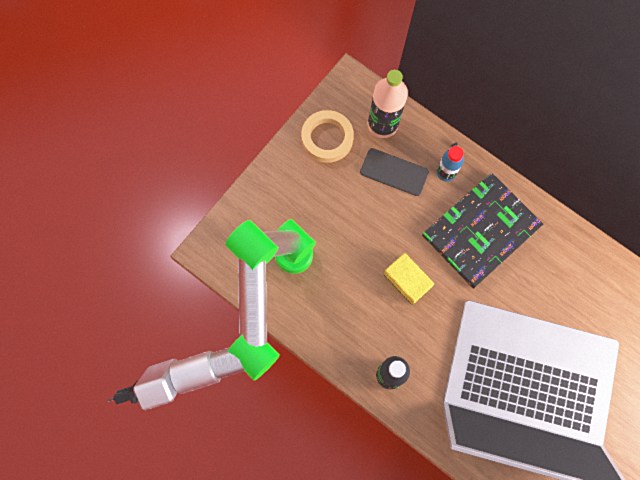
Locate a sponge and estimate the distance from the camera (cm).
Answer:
(408, 278), 151.8 cm

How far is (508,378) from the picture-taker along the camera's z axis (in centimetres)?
149.1

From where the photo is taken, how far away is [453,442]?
1.294 meters

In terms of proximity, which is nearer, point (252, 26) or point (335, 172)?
point (335, 172)

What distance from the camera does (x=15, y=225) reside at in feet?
8.350

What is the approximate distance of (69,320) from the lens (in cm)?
245.9

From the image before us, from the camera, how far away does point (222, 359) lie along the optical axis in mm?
1245

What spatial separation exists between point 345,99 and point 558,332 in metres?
0.685

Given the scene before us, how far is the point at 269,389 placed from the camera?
241.4 centimetres

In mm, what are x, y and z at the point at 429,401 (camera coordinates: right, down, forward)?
(221, 326, 1487)

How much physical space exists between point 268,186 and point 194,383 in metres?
0.516

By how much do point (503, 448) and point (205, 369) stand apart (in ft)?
1.806

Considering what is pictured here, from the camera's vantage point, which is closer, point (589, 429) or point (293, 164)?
point (589, 429)

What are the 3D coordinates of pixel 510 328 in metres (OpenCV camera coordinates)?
(0.393, 0.183, 1.521)

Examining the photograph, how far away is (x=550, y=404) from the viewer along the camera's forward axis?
1480 mm

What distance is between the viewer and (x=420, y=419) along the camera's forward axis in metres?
1.477

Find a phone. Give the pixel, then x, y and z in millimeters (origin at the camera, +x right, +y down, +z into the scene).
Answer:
(394, 172), at (163, -148, 1613)

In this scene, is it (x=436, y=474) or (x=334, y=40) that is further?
(x=334, y=40)

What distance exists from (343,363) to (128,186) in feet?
4.531
